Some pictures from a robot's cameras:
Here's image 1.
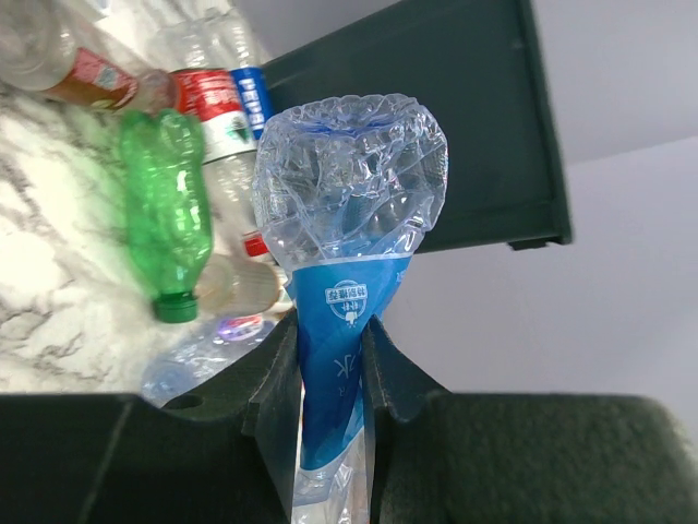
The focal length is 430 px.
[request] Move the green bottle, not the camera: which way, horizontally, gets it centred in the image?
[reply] right
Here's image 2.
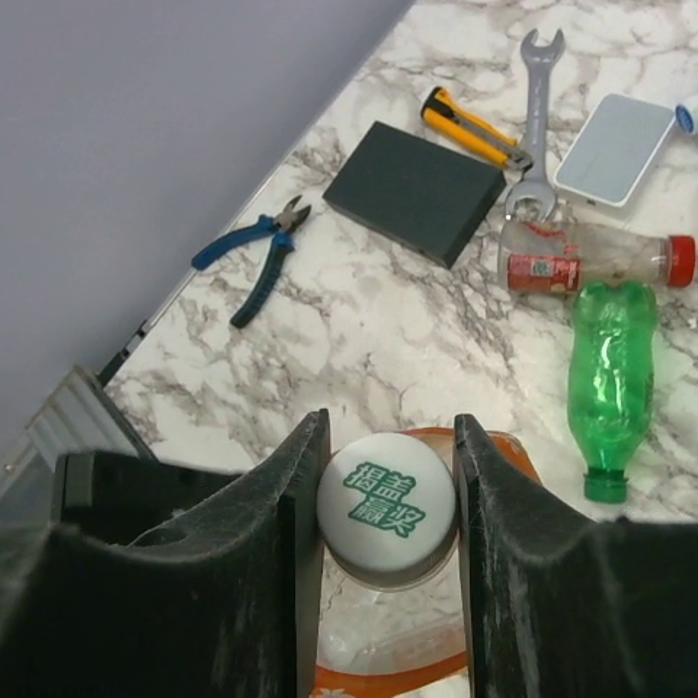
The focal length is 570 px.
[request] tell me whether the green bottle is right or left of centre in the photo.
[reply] right
